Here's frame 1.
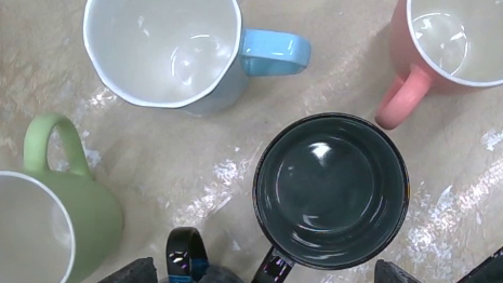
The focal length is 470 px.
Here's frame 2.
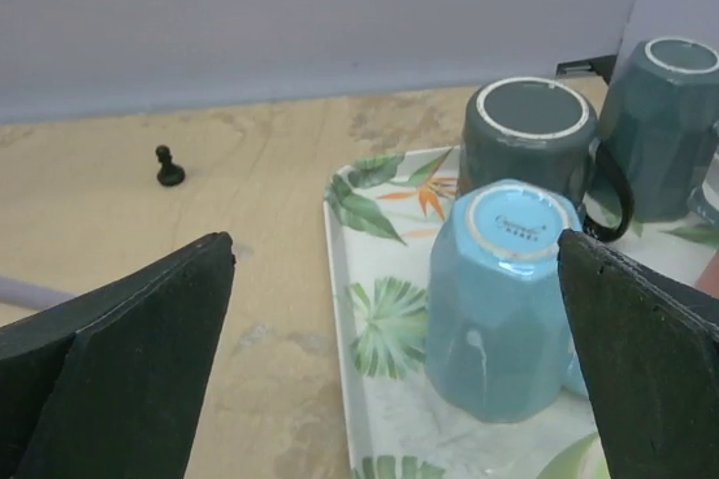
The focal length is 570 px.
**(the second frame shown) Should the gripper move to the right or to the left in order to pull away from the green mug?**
Left.

